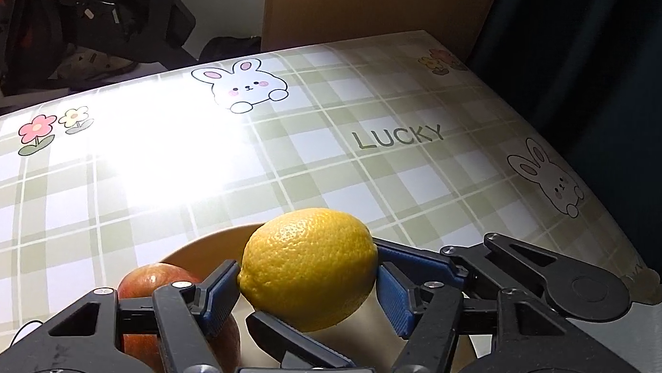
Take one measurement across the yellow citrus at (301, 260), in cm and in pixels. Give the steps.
True size ≈ 5.4 cm
Opposite edges: (251, 236), (369, 293)
Size in pixels = √((369 - 251)² + (293 - 236)²) = 131 px
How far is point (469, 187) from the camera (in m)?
0.276
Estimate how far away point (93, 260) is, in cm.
19.3
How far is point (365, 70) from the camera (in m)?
0.367
